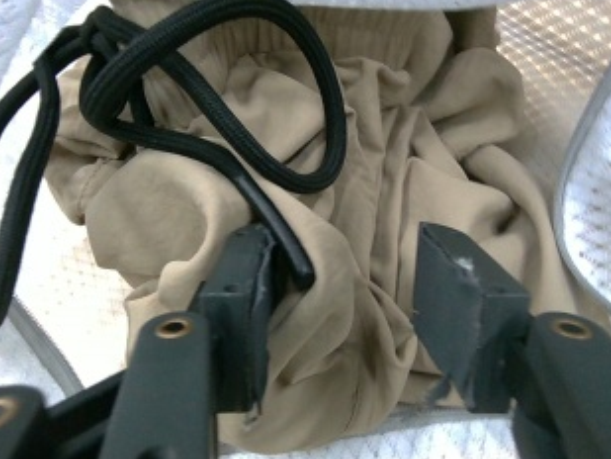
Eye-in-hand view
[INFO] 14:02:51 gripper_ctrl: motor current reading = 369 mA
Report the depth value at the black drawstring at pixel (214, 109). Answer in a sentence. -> Looking through the camera, the black drawstring at pixel (214, 109) is about 10.1 cm away.
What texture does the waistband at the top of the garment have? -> Gathered, with ruched ridges
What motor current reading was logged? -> 369 mA
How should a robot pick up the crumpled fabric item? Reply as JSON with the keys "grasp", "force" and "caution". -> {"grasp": "pinch a raised fold of cloth between the fingers", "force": "gentle but firm", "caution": "lift slowly and keep the loose cord from snagging"}
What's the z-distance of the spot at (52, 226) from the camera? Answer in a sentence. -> The depth of the spot at (52, 226) is 23.6 cm.
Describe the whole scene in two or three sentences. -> A crumpled tan garment with a gathered waistband and a looped black cord lies on a pale, shiny textured surface. Two dark gripper fingers reach in from the bottom of the view, on either side of part of the fabric.
